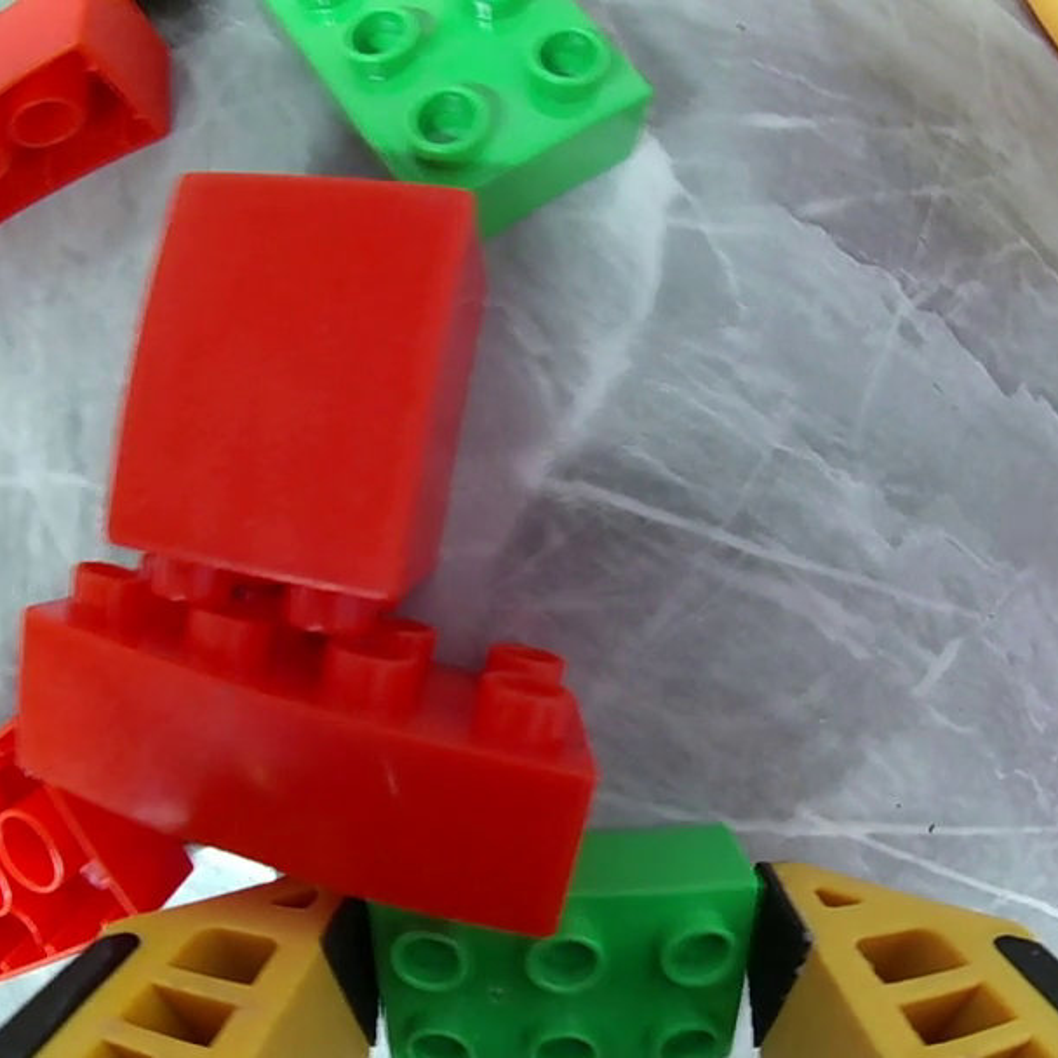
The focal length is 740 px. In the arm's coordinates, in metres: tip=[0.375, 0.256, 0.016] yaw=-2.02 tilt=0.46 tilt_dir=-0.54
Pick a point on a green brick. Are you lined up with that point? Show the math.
Green brick: at (639, 975)
Where the gripper would land: (574, 898)
Error right in the picture ~ 0.006 m
Error up in the picture ~ -0.004 m
Picture right, in the arm's axes = (cos(yaw), sin(yaw)) = (cos(-2.02), sin(-2.02)) = (-0.434, -0.901)
Picture up, in the arm's axes = (-sin(yaw), cos(yaw)) = (0.901, -0.434)
Move = error right * picture right + error up * picture up = 0.006 * (-0.434, -0.901) + (-0.004) * (0.901, -0.434) = (-0.006, -0.004) m
Target = tip + move = (0.375, 0.256) + (-0.006, -0.004) = (0.369, 0.252) m
Length of the move = sqrt((-0.006)**2 + (-0.004)**2) = 0.007 m
Lined up (within 0.02 m)? 0.007 < 0.02, so yes
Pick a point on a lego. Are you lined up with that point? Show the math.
Lego: at (505, 101)
Where the gripper would land: (574, 898)
Error right in the picture ~ -0.008 m
Error up in the picture ~ 0.098 m
Picture right, in the arm's axes = (cos(yaw), sin(yaw)) = (cos(-2.02), sin(-2.02)) = (-0.434, -0.901)
Picture up, in the arm's axes = (-sin(yaw), cos(yaw)) = (0.901, -0.434)
Move = error right * picture right + error up * picture up = -0.008 * (-0.434, -0.901) + 0.098 * (0.901, -0.434) = (0.092, -0.035) m
Target = tip + move = (0.375, 0.256) + (0.092, -0.035) = (0.467, 0.221) m
Length of the move = sqrt(0.092**2 + (-0.035)**2) = 0.098 m
Lined up (within 0.02 m)? 0.098 >= 0.02, so no
